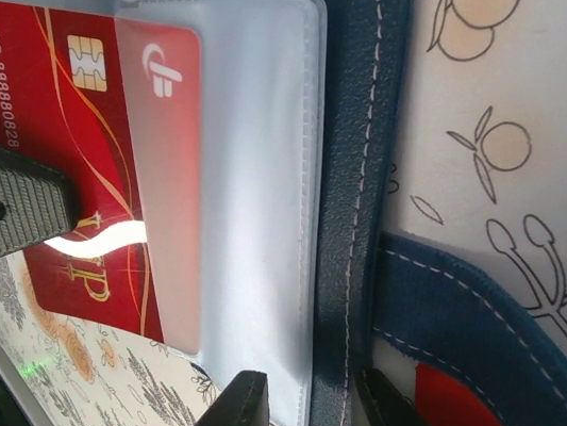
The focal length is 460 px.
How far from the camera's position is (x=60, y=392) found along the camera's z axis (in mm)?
272

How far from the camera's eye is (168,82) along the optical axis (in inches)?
3.65

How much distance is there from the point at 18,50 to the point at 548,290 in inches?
4.50

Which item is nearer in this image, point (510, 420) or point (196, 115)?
point (510, 420)

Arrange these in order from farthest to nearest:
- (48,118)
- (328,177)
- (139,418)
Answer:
(139,418)
(48,118)
(328,177)

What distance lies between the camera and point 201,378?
14.4cm

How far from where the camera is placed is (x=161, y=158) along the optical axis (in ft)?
0.335

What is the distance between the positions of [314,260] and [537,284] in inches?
1.51

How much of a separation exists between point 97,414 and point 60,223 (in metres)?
0.160

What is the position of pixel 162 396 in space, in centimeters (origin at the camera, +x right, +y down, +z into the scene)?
(-4.5, 6.8, 16.9)

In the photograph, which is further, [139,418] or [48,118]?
[139,418]

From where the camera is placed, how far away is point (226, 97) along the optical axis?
85 mm

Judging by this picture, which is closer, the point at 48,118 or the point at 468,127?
the point at 468,127

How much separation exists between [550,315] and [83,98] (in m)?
0.102

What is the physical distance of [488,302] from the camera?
0.067 metres

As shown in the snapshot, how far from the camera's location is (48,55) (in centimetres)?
10.3

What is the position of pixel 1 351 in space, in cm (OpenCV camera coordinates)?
(-22.3, 11.0, 36.6)

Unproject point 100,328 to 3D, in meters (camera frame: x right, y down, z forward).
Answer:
(-0.076, 0.048, 0.193)

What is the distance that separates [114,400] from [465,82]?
20.6 centimetres

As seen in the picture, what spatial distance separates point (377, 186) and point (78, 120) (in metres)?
0.074

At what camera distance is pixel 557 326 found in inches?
2.50

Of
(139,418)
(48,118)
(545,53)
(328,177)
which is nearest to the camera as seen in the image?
(545,53)

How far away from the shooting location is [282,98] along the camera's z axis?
7.8 centimetres
